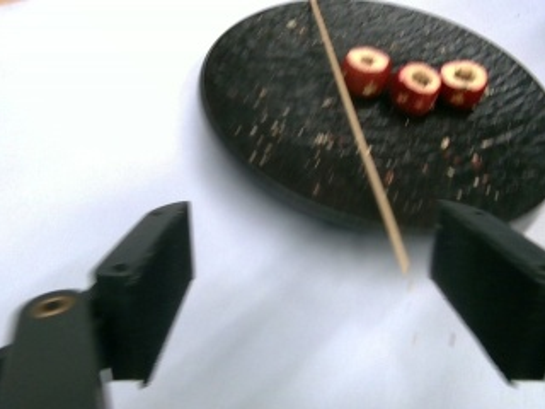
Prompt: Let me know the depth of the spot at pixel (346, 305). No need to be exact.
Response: About 159 mm.

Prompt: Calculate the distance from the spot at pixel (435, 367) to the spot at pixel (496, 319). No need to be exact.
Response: About 83 mm.

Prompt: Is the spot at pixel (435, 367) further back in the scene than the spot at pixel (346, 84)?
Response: No.

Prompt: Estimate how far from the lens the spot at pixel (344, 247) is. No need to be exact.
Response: About 176 mm.

